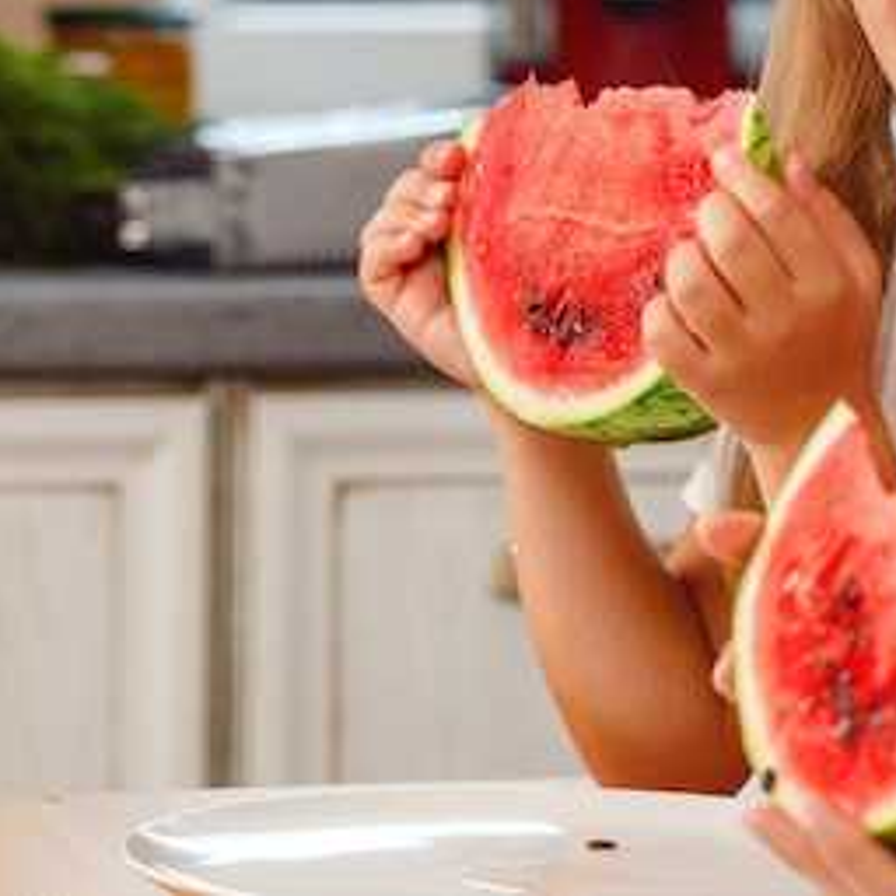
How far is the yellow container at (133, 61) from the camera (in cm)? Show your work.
Edges: (51, 48), (191, 48)
Real span ~ 6.9 cm
Span in pixels = 191 - 51 = 140 px
Focal length ~ 5340 px
Depth = focal length * real span / span in pixels = 5340 * 6.9 / 140 = 263.2 cm
